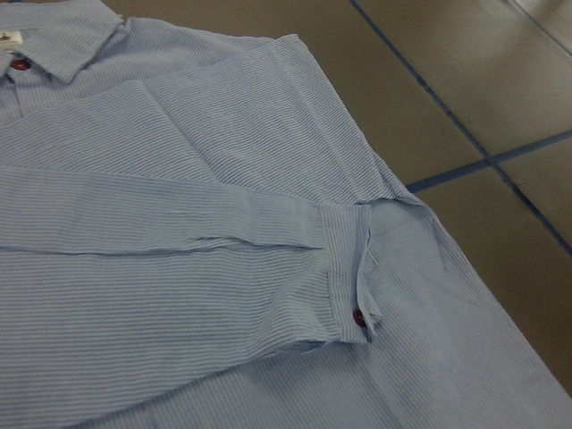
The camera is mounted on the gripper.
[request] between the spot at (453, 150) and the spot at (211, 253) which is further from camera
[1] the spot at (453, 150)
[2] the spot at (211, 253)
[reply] [1] the spot at (453, 150)
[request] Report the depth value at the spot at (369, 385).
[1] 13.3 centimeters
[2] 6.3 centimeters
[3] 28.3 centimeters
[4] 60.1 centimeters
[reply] [3] 28.3 centimeters
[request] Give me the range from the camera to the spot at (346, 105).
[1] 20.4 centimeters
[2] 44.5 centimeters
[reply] [2] 44.5 centimeters
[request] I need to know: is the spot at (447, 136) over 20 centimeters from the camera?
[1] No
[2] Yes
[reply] [2] Yes
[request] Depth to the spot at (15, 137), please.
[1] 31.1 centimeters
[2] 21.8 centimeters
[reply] [1] 31.1 centimeters
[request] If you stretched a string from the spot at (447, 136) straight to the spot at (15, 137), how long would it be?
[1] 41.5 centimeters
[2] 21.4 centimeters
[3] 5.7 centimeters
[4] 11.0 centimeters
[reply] [1] 41.5 centimeters
